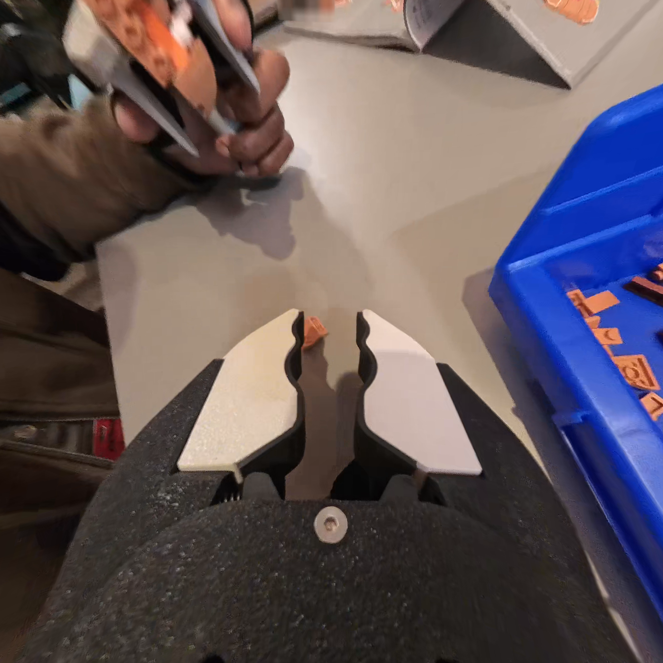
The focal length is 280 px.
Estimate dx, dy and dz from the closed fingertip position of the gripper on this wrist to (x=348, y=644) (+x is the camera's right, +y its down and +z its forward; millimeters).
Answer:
(3, 51, -106)

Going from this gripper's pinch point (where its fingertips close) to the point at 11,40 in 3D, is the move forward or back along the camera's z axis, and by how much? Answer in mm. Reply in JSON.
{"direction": "forward", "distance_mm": 187}

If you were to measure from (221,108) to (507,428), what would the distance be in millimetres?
234

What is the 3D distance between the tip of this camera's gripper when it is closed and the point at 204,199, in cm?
21.8

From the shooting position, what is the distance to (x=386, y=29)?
0.838 feet

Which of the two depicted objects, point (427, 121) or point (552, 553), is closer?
point (552, 553)

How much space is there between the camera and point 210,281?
0.778 feet

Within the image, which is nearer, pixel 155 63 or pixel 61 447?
pixel 155 63

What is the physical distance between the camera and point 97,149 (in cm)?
23.4

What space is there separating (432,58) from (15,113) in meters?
0.557

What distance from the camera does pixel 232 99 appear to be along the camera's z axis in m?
0.171

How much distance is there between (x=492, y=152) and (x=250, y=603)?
0.257 m

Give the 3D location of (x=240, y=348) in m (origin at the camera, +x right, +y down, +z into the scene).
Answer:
(-0.032, 0.006, 0.099)

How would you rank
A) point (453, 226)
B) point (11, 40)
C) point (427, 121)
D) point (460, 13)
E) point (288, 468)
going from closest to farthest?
point (288, 468), point (453, 226), point (427, 121), point (460, 13), point (11, 40)

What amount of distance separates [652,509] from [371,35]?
38.2cm

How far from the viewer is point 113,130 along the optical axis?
22.4 centimetres

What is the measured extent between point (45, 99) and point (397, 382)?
64.3 cm

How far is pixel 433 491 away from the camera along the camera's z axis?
0.061 meters

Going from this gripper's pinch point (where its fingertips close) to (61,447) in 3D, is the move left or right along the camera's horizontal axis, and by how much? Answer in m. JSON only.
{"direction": "left", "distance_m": 0.189}

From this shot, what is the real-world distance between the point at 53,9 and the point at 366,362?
1813mm

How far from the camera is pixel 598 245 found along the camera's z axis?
0.363ft

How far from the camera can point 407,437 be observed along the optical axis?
70 mm

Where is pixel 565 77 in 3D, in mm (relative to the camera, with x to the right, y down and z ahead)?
(158, -171, 187)

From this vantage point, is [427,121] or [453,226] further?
[427,121]

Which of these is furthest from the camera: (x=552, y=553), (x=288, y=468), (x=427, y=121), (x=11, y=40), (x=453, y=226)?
(x=11, y=40)

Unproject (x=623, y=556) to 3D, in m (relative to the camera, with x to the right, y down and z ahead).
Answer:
(0.121, 0.093, 0.115)

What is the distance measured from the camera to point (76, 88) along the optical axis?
46.9cm
